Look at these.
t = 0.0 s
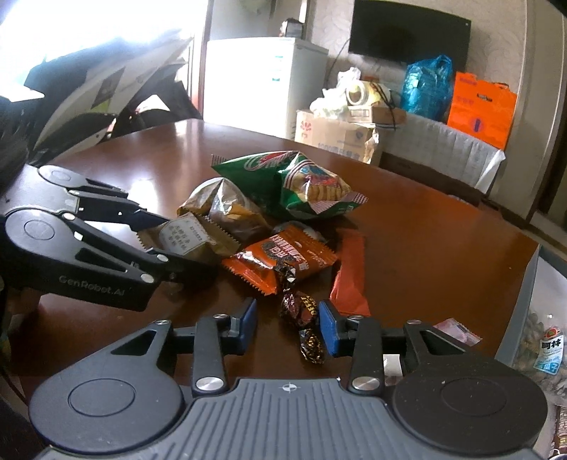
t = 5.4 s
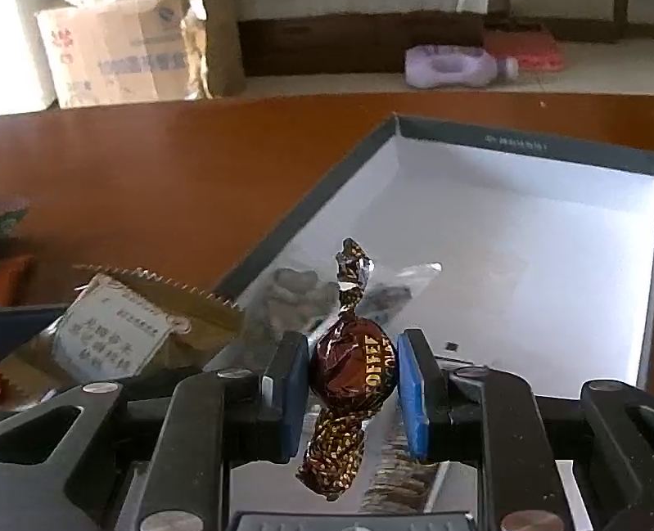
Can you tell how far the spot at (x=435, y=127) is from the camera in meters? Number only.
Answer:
0.36
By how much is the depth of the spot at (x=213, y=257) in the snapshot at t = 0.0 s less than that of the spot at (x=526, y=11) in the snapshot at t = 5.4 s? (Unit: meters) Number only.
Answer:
1.76
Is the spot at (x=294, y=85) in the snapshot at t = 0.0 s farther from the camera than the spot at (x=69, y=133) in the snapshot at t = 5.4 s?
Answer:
Yes
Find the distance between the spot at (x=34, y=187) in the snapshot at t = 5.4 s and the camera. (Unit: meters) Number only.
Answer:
0.43
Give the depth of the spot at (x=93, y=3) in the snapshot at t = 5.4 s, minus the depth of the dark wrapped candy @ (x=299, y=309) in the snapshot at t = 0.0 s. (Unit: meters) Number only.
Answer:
1.28
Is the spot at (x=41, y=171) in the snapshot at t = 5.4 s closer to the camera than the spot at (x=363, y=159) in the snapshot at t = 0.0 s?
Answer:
Yes
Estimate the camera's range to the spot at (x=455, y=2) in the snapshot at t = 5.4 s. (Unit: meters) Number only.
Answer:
1.61
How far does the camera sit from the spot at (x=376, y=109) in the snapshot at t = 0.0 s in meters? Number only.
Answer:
1.22
